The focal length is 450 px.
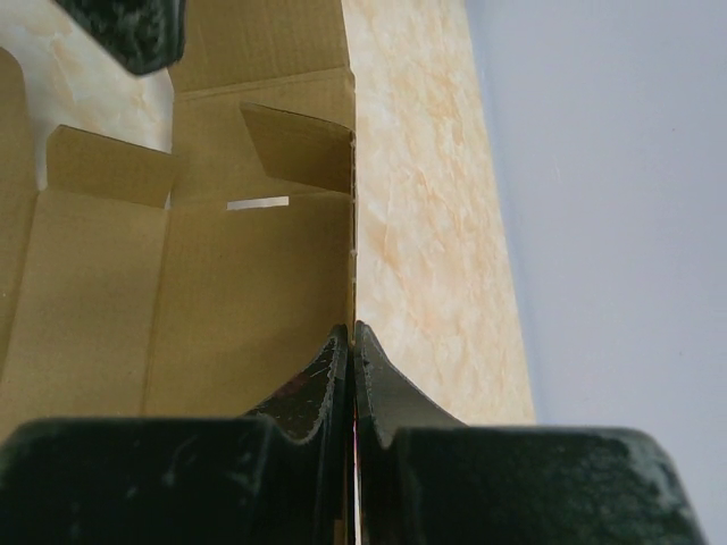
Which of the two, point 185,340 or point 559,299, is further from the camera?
point 559,299

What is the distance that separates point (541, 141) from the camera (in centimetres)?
52.0

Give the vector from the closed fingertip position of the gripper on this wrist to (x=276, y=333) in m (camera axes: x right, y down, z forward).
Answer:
(-0.032, 0.003, 0.035)

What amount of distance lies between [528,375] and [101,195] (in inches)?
20.73

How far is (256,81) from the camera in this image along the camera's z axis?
0.659ft

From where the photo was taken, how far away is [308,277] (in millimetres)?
188

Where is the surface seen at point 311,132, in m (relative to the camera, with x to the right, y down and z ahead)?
(-0.021, -0.059, 0.181)

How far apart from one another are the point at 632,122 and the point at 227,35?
0.439 m

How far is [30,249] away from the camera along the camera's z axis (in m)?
0.177

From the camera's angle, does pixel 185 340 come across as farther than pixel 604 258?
No

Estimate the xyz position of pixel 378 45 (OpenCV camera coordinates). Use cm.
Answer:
(1.3, -19.7, 37.9)

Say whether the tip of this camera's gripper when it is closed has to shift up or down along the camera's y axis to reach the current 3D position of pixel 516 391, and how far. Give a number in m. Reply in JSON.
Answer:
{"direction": "down", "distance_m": 0.118}

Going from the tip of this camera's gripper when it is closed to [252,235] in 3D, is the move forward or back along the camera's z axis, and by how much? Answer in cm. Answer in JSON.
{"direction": "forward", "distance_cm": 4.9}

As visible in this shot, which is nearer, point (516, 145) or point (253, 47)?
point (253, 47)

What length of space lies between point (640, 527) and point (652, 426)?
1.949ft

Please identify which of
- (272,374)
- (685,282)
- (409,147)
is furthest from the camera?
(685,282)

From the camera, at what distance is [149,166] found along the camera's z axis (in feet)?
0.615

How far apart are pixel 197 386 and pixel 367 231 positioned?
0.193 metres

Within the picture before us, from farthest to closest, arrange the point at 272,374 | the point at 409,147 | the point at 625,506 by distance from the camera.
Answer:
1. the point at 409,147
2. the point at 272,374
3. the point at 625,506

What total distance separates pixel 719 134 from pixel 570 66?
16.1 centimetres

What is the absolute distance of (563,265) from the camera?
53.3cm

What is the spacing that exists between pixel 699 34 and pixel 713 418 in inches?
15.27

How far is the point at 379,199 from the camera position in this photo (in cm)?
36.0

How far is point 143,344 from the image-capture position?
0.193 meters

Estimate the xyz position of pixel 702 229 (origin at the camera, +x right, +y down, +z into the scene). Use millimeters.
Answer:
(342, -47, 444)

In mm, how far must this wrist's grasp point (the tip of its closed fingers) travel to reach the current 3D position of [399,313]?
219

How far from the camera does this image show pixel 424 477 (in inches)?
1.25
